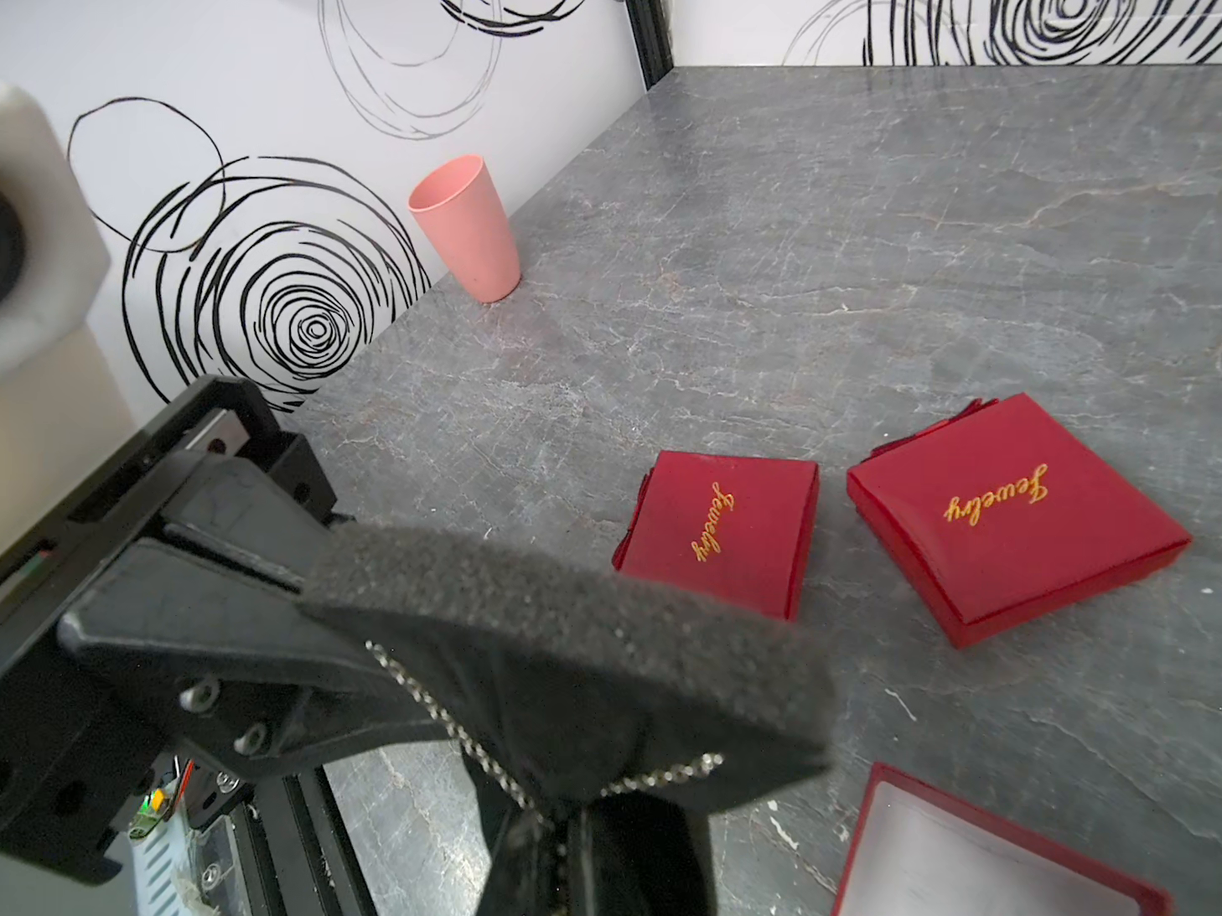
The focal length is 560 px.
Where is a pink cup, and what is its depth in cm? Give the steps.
Position in the image: (458, 207)
Edges: (436, 250), (505, 215)
Apparent size = √((505 − 436)² + (250 − 215)²) = 77 px
True size ≈ 6.9 cm
Distance = focal length × true size / apparent size = 560 × 6.9 / 77 = 50.2 cm
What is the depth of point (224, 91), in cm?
51.6
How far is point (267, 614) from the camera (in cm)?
10.3
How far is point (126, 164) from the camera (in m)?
0.501
